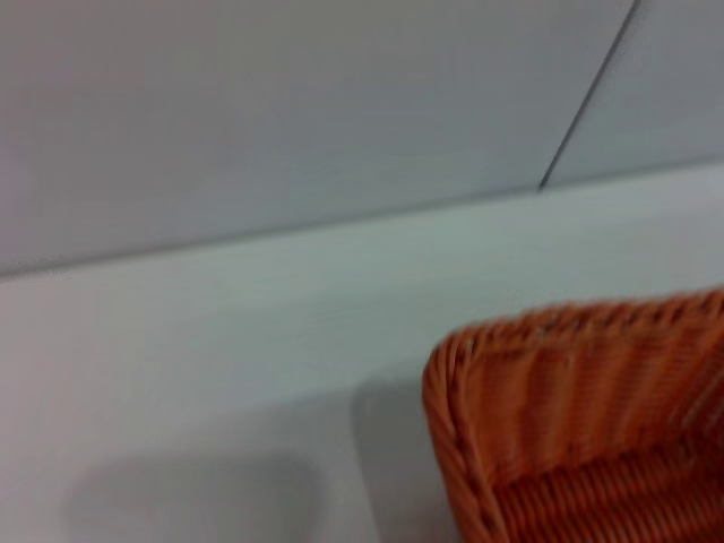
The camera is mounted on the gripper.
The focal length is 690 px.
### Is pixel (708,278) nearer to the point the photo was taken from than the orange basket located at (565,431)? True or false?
false

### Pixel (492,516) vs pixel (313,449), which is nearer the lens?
pixel (492,516)

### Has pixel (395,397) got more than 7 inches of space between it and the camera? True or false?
true

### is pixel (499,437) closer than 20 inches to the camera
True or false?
true

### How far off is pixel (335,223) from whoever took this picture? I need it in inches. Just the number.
17.1

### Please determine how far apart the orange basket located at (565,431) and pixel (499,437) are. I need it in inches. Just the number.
1.4

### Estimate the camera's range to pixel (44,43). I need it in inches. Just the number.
11.0

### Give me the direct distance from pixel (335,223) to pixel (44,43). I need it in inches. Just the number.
7.9

